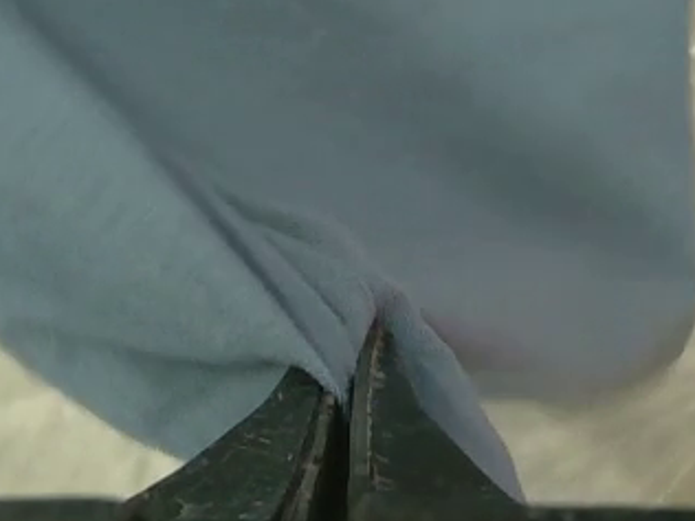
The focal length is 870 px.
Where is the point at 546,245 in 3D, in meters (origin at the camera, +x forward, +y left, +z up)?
(0.318, -0.074, 0.006)

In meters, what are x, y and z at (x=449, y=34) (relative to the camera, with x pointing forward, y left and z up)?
(0.315, -0.038, 0.083)

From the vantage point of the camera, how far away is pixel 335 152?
31.6cm

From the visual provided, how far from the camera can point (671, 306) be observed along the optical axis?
1.055 ft

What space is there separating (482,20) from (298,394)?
0.775 feet

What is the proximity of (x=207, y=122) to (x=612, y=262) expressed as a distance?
158 millimetres

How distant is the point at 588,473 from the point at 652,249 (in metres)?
0.09

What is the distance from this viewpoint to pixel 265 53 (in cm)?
31.9

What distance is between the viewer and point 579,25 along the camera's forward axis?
0.32m

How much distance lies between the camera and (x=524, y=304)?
0.32 metres

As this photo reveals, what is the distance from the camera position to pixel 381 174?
316 mm

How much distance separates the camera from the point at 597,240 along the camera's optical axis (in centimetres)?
31.9

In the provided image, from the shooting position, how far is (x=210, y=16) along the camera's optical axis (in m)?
0.32

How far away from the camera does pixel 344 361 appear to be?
127 mm

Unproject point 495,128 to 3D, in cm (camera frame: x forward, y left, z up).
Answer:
(31.6, -5.5, 4.9)

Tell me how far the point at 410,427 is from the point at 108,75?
0.793 feet
